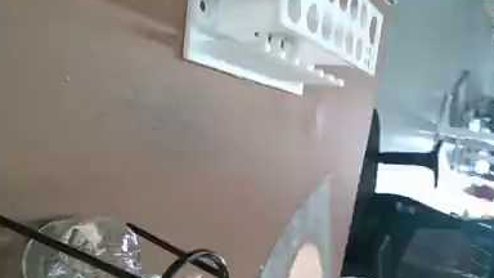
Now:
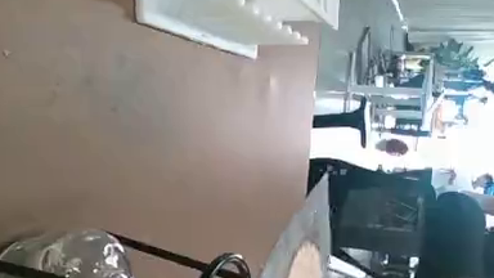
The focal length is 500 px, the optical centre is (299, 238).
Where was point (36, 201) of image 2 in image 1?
[77, 192]
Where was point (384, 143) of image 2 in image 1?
[473, 188]
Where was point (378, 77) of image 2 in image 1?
[474, 121]
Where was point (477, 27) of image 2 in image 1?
out of view
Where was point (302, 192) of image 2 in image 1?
[347, 221]
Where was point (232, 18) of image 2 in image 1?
[267, 61]
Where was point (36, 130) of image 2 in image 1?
[84, 138]
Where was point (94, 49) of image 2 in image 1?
[142, 79]
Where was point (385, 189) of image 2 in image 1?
[453, 233]
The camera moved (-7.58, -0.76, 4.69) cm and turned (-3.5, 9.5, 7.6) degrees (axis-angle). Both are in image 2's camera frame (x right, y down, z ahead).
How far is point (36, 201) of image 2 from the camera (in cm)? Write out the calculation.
In image 1: (77, 192)
Lens distortion: small
With the camera's turn undone = (77, 192) rotated by (3.5, -9.5, -7.6) degrees = (-40, 194)
Shift in x = -40 - 36 = -76 px
Pixels from centre = -40 - 299 = -339 px
Depth = (focal length × move right - pixels from centre × move ahead) / shift = (500 × (-7.58) - (-339) × 4.69) / (-76) = (-3790 - (-1589.91)) / (-76) = -2200.09 / (-76) = 28.9 cm
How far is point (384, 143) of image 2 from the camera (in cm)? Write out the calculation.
In image 1: (473, 188)
Lens distortion: small
With the camera's turn undone = (473, 188) rotated by (3.5, -9.5, -7.6) degrees = (376, 143)
Shift in x = 376 - 384 = -8 px, too small to triangulate
Estimated depth ≈ 619.7 cm
